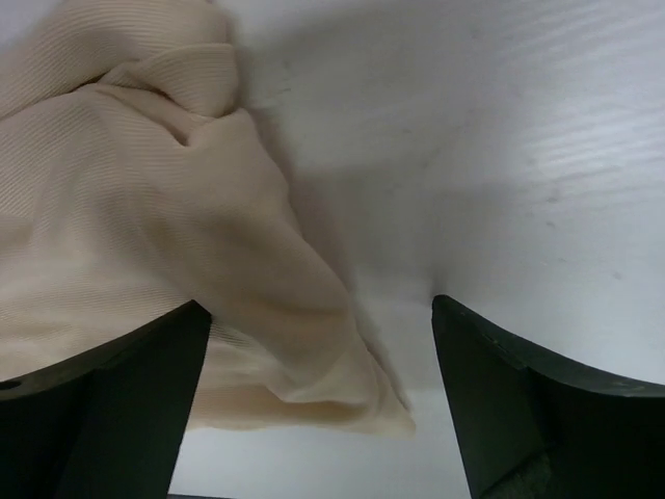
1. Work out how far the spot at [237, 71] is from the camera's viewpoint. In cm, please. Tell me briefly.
11.8 centimetres, roughly.
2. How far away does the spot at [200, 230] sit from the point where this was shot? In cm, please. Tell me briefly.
11.5 centimetres from the camera.
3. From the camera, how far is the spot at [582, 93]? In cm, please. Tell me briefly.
The depth is 10.4 centimetres.
